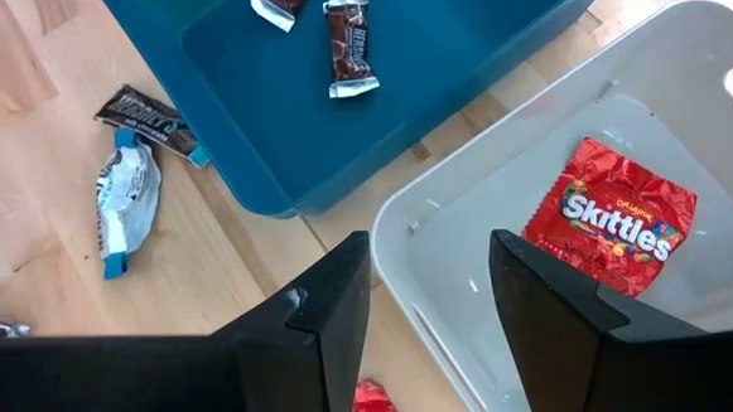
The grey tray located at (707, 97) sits eight inches from the gripper's fingertips.
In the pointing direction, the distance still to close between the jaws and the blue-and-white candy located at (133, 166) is six inches.
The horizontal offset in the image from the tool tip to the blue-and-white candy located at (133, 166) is seven inches to the left.
